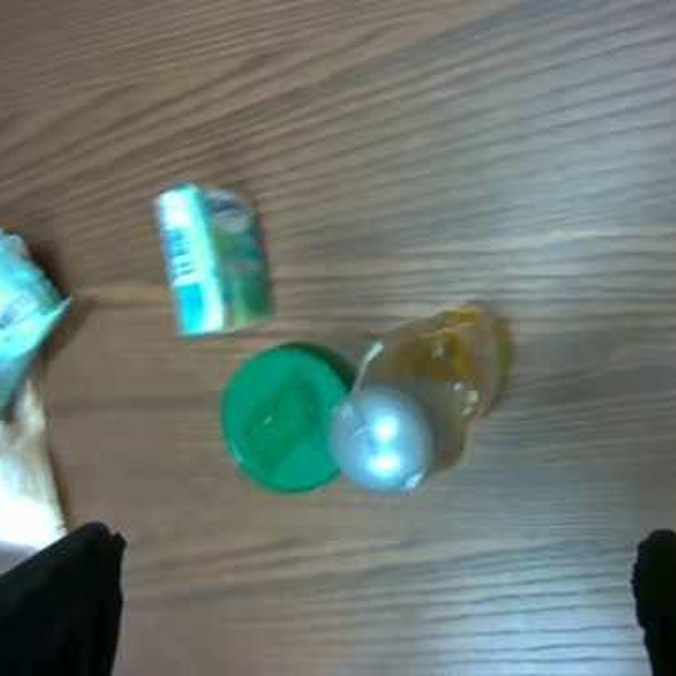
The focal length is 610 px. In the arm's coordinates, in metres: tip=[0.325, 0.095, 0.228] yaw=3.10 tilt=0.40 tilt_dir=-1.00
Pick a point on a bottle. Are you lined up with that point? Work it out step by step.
Bottle: at (423, 395)
Going straight down, the gripper lands at: (487, 386)
Error right in the image ≈ -0.012 m
Error up in the image ≈ 0.008 m
Image right, in the arm's axes = (cos(yaw), sin(yaw)) = (cos(3.10), sin(3.10)) = (-0.999, 0.042)
Image up, in the arm's axes = (-sin(yaw), cos(yaw)) = (-0.042, -0.999)
Move = error right × image right + error up × image up = -0.012 × (-0.999, 0.042) + 0.008 × (-0.042, -0.999) = (0.012, -0.008) m
Goal = tip + move = (0.325, 0.095) + (0.012, -0.008) = (0.337, 0.087) m
Length of the move = √(0.012² + (-0.008)²) = 0.014 m
Lined up (within 0.02 m)? 0.014 < 0.02, so yes
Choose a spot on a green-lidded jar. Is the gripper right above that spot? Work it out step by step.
Green-lidded jar: at (290, 385)
Going straight down, the gripper lands at: (487, 386)
Error right in the image ≈ -0.086 m
Error up in the image ≈ -0.005 m
Image right, in the arm's axes = (cos(yaw), sin(yaw)) = (cos(3.10), sin(3.10)) = (-0.999, 0.042)
Image up, in the arm's axes = (-sin(yaw), cos(yaw)) = (-0.042, -0.999)
Move = error right × image right + error up × image up = -0.086 × (-0.999, 0.042) + (-0.005) × (-0.042, -0.999) = (0.086, 0.001) m
Goal = tip + move = (0.325, 0.095) + (0.086, 0.001) = (0.411, 0.096) m
Length of the move = √(0.086² + 0.001²) = 0.086 m
Lined up (within 0.02 m)? 0.086 ≥ 0.02, so no
